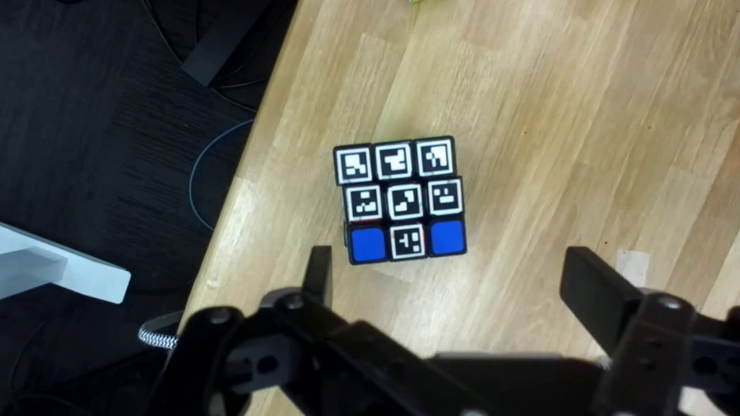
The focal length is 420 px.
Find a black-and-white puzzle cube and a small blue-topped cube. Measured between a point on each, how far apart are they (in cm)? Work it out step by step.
Black-and-white puzzle cube: pixel (363, 197), depth: about 19.4 cm
Small blue-topped cube: pixel (366, 237), depth: about 19.5 cm
Offset in the image plane: about 1.9 cm
Depth offset = 19.5 - 19.4 = 0.1 cm
Straight-line distance = sqrt(offset in the image plane^2 + depth offset^2) = sqrt(1.9^2 + 0.1^2) = 1.9 cm
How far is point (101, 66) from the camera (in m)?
0.960
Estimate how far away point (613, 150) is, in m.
0.245
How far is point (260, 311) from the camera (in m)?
0.120
